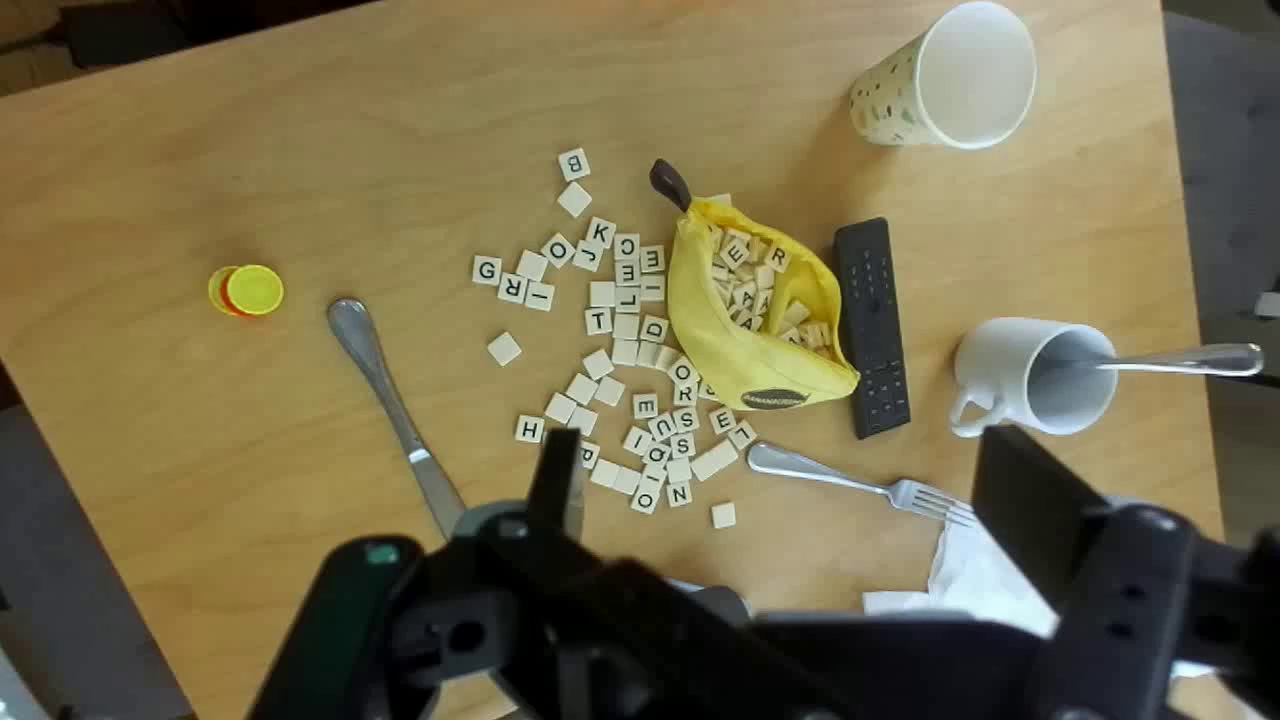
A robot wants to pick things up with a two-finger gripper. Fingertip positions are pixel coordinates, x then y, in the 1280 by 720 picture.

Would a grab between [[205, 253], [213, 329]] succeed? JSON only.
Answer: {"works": false, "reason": "slips"}

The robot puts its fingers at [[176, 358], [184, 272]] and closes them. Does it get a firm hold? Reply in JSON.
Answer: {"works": false, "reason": "misses"}

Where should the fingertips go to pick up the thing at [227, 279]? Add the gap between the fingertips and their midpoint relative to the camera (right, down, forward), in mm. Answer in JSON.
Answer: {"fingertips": [[246, 249], [252, 328]], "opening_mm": 53, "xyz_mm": [-264, -51, 490]}

